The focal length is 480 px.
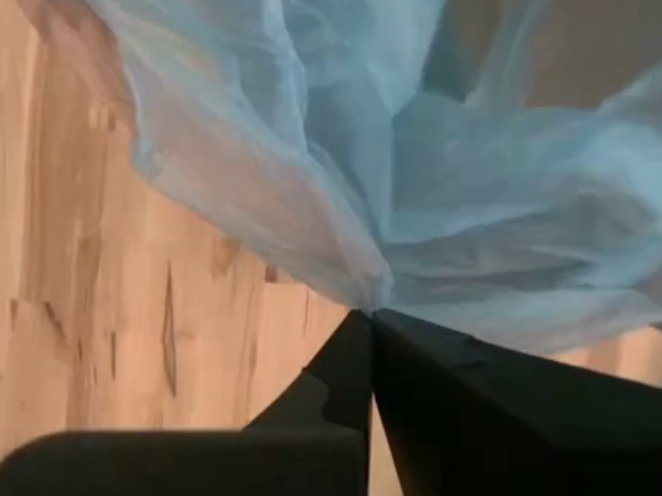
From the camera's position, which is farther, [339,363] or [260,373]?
[260,373]

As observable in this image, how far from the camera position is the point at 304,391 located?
0.226ft

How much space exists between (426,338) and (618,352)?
0.41 m

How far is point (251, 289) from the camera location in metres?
0.36

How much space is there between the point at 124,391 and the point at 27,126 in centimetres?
20.0

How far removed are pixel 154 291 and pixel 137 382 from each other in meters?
0.07

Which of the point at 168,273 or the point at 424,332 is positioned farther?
the point at 168,273

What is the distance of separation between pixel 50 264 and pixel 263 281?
0.497 feet

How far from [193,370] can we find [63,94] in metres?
0.22

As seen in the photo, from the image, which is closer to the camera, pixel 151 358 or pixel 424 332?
pixel 424 332

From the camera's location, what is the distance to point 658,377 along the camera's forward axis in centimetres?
42.5

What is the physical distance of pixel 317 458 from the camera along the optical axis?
3.5 centimetres

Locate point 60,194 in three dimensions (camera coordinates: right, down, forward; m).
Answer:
(-0.191, -0.038, 0.330)

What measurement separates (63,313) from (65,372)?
0.04 meters

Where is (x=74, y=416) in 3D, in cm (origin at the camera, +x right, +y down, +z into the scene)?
(-18.8, 12.3, 34.3)

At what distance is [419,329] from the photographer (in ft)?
0.29

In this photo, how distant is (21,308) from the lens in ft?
1.09

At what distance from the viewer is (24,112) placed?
32.2 centimetres

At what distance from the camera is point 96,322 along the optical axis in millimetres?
340

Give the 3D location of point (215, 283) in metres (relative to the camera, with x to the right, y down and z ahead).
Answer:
(-0.086, 0.027, 0.352)

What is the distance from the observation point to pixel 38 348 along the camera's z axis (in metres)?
0.34
